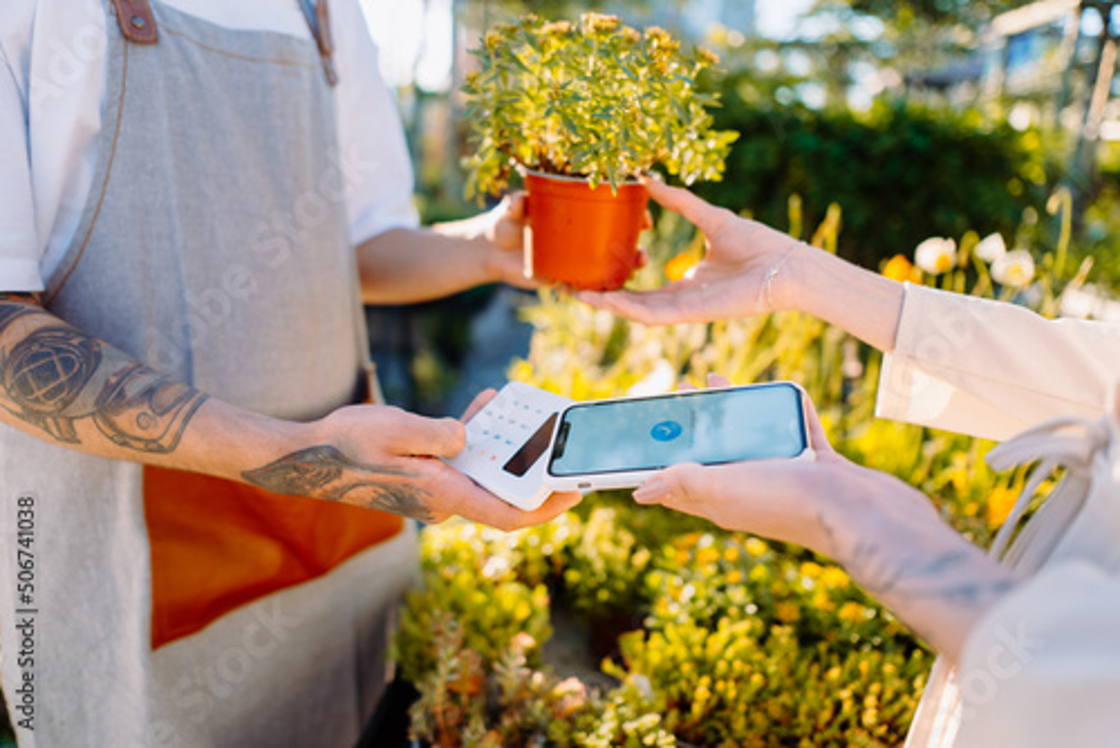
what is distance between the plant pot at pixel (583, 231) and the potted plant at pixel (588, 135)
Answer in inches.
2.6 inches
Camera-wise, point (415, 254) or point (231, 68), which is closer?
point (231, 68)
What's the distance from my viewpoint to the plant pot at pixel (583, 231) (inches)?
25.6 inches
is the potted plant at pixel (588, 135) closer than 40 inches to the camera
yes
